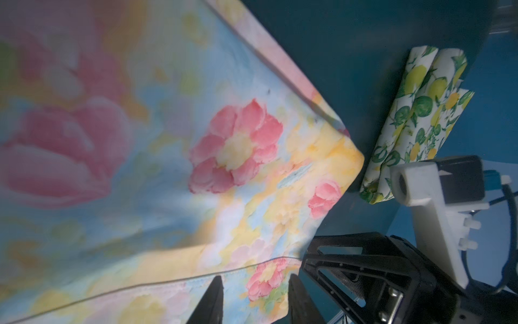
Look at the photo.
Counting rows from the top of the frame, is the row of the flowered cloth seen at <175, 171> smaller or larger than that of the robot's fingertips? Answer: smaller
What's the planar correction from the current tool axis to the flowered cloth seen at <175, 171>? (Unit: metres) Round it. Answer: left: 0.04 m; up: 0.05 m
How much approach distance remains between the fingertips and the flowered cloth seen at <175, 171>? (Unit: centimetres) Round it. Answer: 2 cm
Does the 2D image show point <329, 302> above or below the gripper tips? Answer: below
